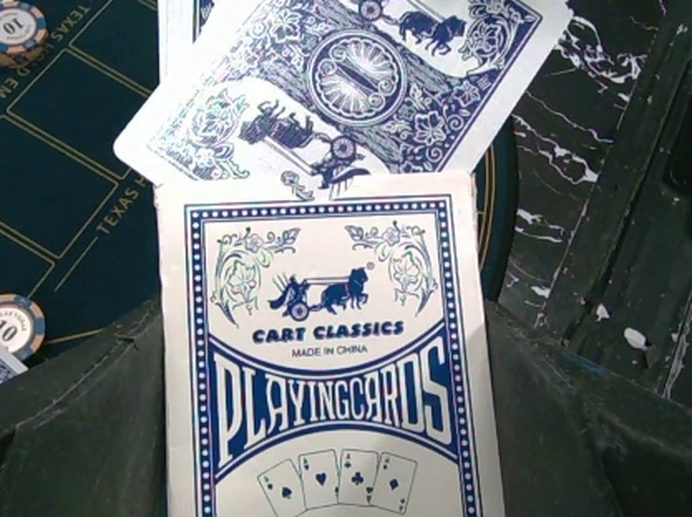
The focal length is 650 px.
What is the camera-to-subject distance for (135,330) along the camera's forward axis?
11.4 centimetres

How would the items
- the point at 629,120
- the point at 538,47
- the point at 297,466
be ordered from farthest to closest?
the point at 629,120
the point at 538,47
the point at 297,466

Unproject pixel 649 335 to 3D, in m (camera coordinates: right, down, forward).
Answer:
(0.214, 0.054, 0.461)

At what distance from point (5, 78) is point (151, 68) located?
9.4cm

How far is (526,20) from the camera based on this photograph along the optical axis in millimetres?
145

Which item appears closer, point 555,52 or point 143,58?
point 143,58

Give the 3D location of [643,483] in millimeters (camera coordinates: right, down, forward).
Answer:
(15, 11, 33)

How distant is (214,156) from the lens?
0.432ft

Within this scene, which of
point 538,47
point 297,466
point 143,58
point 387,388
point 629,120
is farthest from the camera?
point 629,120

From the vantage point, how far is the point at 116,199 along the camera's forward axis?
0.408m

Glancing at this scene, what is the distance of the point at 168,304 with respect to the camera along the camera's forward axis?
0.125 m

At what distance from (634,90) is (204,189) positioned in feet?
1.627

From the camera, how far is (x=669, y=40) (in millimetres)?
555

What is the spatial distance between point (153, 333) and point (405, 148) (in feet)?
0.207

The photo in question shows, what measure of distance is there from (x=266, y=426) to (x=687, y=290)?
47.6 centimetres

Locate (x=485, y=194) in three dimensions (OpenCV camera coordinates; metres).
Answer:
(0.099, -0.046, 0.462)

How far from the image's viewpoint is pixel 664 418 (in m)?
0.080

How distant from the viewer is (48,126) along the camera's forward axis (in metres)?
0.413

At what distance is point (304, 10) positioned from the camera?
0.457 feet

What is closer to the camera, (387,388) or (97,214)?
(387,388)

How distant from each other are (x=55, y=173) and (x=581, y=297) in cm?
36.4

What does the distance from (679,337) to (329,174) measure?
16.30 inches

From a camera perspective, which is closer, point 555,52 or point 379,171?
point 379,171
